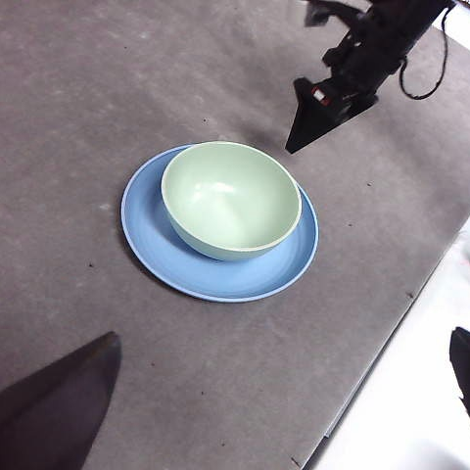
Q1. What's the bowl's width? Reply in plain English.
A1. 13.8 centimetres, roughly.

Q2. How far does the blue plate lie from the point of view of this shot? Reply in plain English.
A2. Estimated at 42.7 centimetres.

